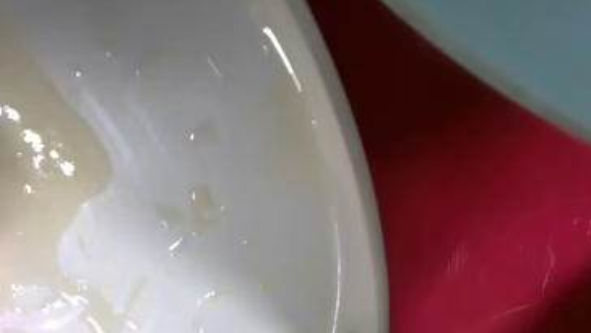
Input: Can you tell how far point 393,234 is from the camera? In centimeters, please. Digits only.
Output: 9.5
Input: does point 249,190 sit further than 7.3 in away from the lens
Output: no
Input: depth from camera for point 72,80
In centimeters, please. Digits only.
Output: 10.0
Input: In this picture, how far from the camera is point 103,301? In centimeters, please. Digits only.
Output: 11.7
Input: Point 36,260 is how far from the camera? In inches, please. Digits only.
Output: 4.7
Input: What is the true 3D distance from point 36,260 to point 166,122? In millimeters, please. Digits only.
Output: 50
